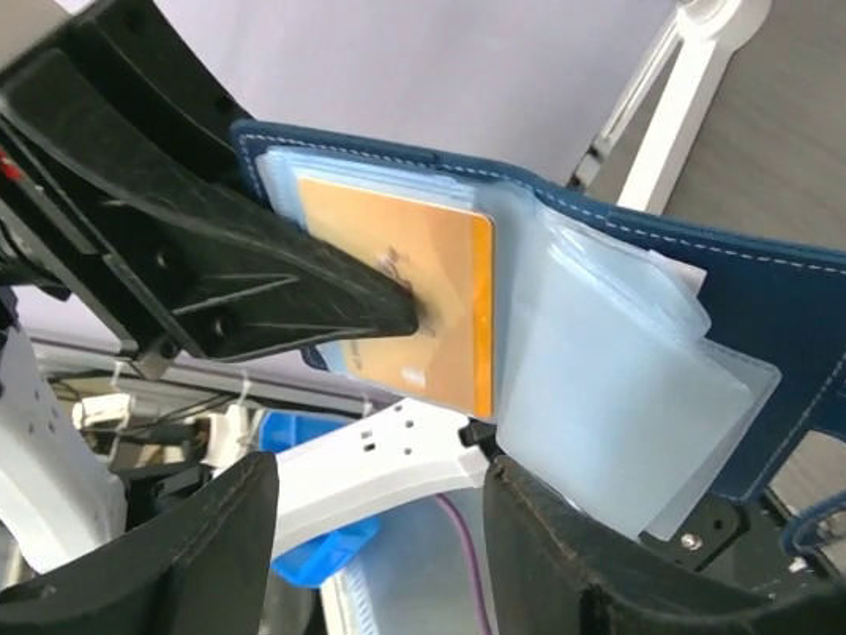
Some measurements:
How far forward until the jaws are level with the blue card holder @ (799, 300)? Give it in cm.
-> 1.6 cm.
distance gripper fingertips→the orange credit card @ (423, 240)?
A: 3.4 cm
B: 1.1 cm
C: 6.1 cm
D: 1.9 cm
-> C
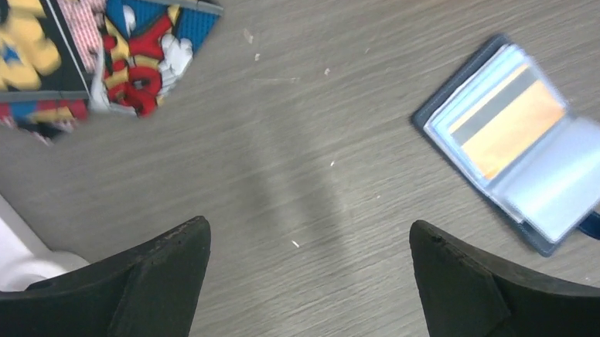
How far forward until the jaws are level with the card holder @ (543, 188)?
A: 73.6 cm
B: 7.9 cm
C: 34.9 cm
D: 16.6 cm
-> B
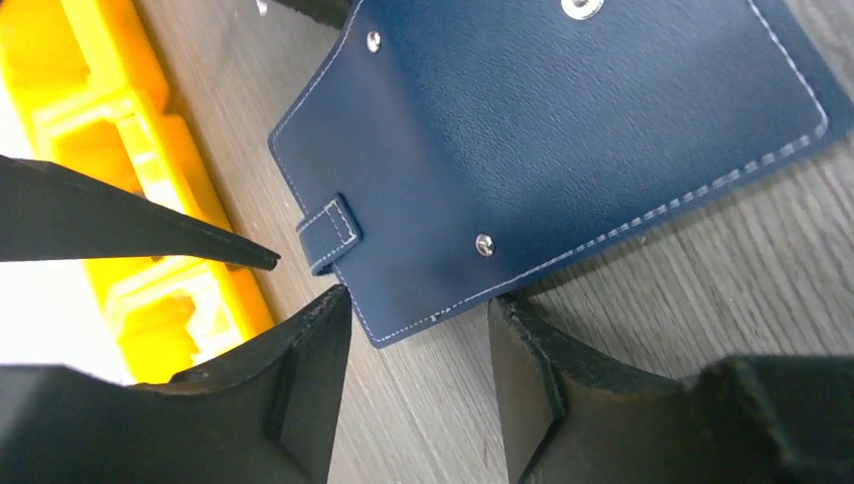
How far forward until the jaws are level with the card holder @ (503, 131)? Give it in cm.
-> 1.6 cm.
